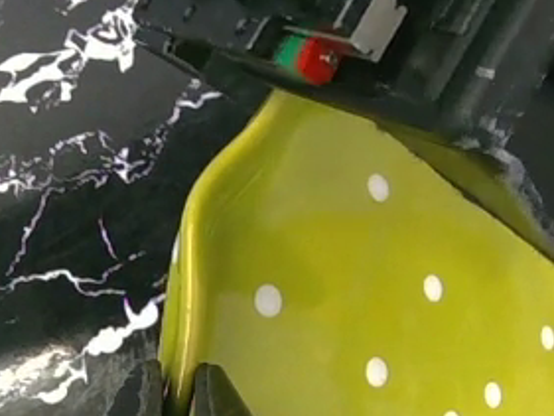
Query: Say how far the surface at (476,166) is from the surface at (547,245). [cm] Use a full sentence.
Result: The segment joining the surface at (476,166) and the surface at (547,245) has a length of 4.4 cm.
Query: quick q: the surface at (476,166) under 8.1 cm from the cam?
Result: No.
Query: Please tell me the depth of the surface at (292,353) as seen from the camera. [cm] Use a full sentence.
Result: The estimated depth of the surface at (292,353) from the camera is 16.6 cm.
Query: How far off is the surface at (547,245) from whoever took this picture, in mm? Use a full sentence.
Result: The distance between the lens and the surface at (547,245) is 159 mm.
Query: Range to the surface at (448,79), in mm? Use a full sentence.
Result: The estimated depth of the surface at (448,79) from the camera is 113 mm.
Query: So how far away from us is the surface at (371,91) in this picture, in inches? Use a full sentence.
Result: The camera is separated from the surface at (371,91) by 4.8 in.
